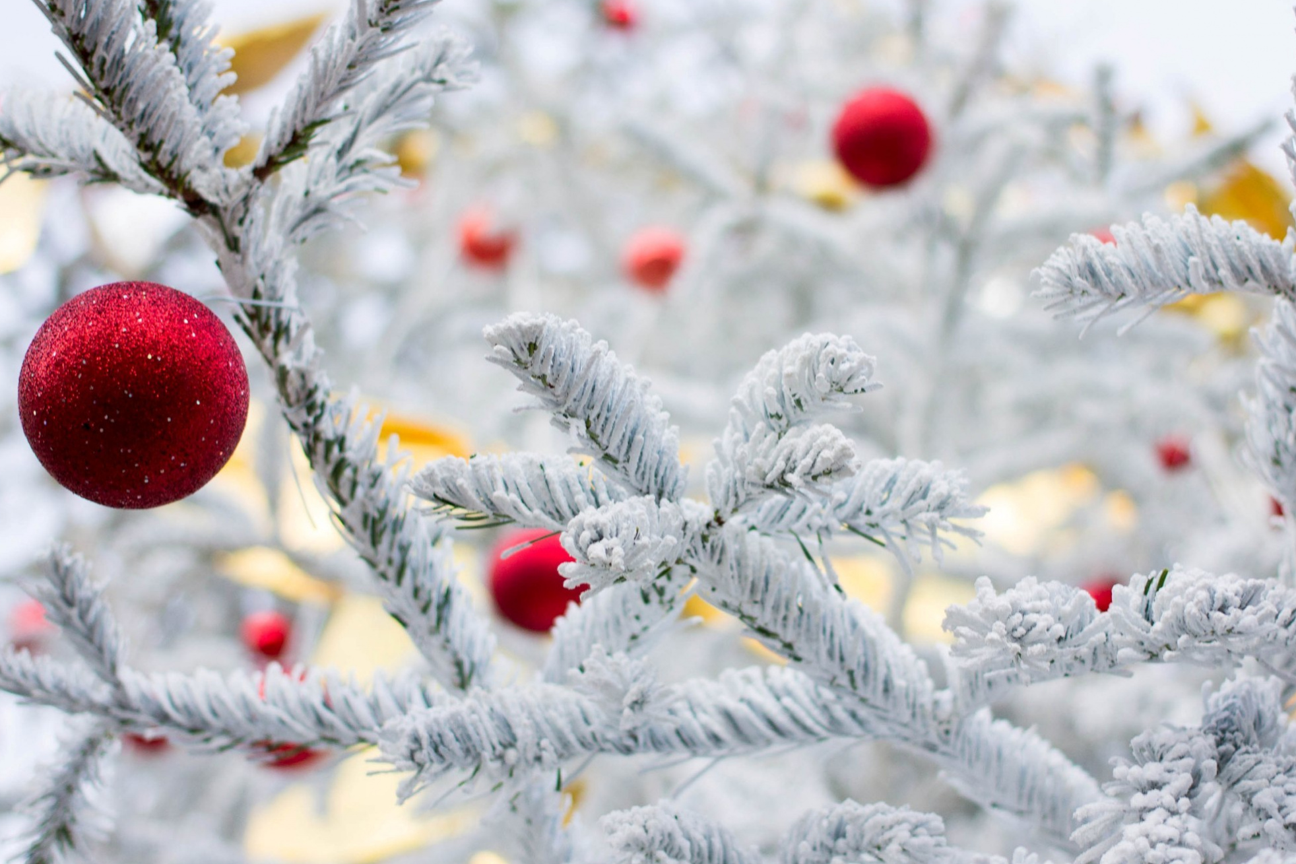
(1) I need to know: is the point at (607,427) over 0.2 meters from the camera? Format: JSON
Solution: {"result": true}
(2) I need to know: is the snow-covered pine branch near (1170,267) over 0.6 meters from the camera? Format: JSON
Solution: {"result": false}
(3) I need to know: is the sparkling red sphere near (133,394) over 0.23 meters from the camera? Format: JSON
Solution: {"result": true}
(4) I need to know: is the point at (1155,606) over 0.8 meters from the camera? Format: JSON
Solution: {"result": false}
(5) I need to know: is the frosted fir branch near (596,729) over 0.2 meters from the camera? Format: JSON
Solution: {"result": true}
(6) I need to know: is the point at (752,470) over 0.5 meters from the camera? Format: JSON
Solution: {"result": false}
